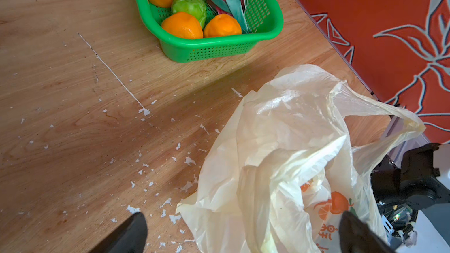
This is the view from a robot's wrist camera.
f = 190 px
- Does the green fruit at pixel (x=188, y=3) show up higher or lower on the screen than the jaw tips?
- higher
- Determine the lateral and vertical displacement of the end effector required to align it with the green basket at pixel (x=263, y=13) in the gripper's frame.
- right 0.052 m and up 0.076 m
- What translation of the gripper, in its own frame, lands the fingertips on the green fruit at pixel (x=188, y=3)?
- left 0.092 m, up 0.094 m and forward 0.335 m
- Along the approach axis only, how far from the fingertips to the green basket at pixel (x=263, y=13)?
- roughly 0.402 m
